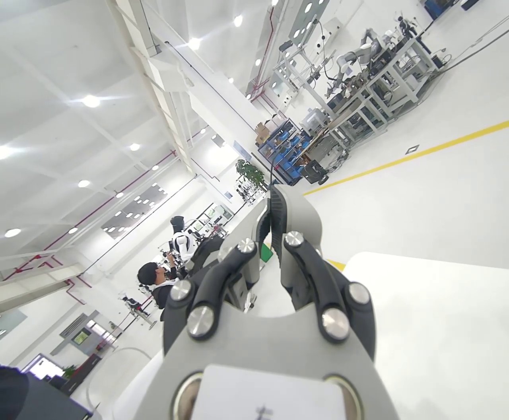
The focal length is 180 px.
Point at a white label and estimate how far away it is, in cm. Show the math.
Pixel: (230, 393)
Edges: (199, 392), (341, 392)
Span in the image = 341 − 199 = 142 px
Physical span ≈ 3.5 cm
Depth = focal length × physical span / span in the image = 180 × 3.5 / 142 = 4.4 cm
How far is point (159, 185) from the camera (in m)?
6.574
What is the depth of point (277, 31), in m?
5.256
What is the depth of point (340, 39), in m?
4.809
